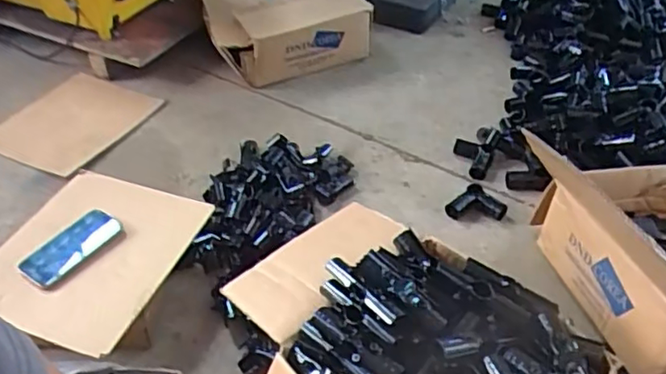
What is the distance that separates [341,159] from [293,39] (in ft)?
1.195

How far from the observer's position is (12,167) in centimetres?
123.3

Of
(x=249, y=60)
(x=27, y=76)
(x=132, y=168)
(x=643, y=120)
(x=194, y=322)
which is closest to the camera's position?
(x=194, y=322)

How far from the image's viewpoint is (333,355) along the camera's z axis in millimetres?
740

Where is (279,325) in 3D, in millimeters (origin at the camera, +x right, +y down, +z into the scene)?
(-68, 176, 779)

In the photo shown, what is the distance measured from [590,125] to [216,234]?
732 millimetres

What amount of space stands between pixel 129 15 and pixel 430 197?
3.068 ft

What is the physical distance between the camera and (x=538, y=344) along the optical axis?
2.384ft

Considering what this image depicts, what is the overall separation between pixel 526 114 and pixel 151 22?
3.054 feet

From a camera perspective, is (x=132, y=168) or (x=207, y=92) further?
(x=207, y=92)

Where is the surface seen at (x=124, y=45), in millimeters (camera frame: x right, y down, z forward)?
(-510, -346, 1497)

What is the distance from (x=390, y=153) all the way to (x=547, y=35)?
0.584 meters

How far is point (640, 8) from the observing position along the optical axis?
151.9 cm

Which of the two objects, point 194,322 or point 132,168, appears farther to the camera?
point 132,168

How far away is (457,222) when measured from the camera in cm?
111.2

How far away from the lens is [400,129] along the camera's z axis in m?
1.366

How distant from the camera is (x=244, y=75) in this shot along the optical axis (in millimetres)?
1445

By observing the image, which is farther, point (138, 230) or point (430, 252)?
point (138, 230)

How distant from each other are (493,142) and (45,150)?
3.050 feet

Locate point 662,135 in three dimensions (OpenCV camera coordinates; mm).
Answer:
(592, -93, 1100)

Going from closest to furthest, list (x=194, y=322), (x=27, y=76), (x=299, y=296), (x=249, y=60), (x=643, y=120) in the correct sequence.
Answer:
1. (x=299, y=296)
2. (x=194, y=322)
3. (x=643, y=120)
4. (x=249, y=60)
5. (x=27, y=76)

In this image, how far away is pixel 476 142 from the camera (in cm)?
125.8

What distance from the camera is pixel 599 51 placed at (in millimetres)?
1530
